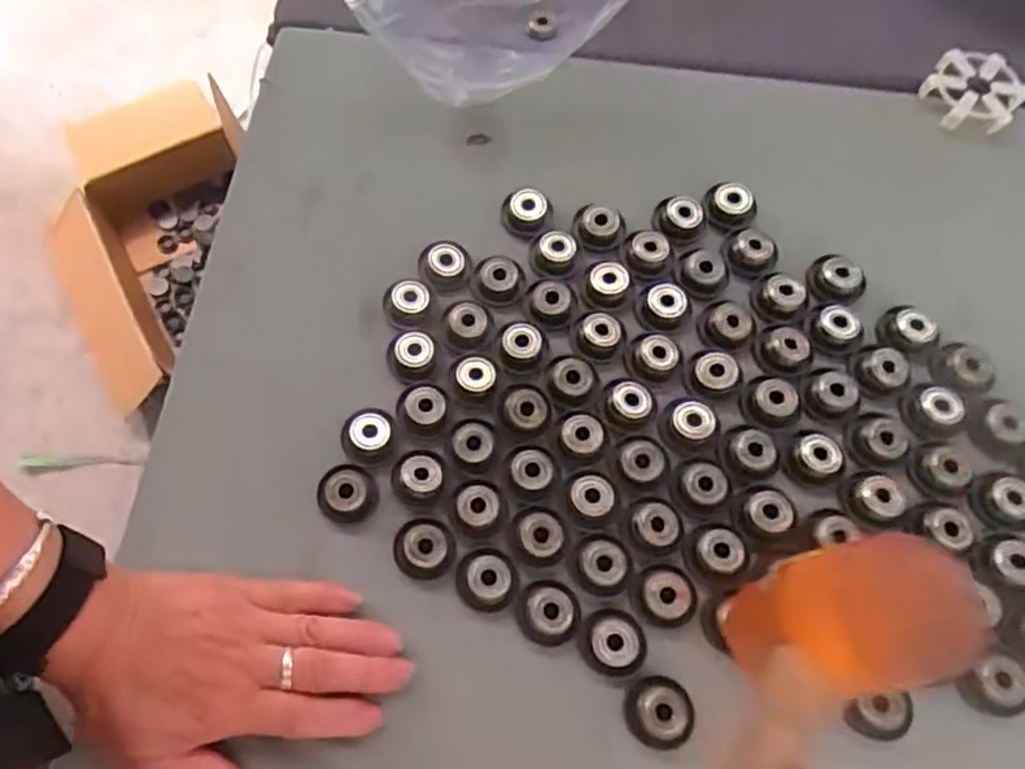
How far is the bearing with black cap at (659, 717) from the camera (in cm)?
35.7
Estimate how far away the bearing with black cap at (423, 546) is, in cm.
38.5
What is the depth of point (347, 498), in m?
0.395
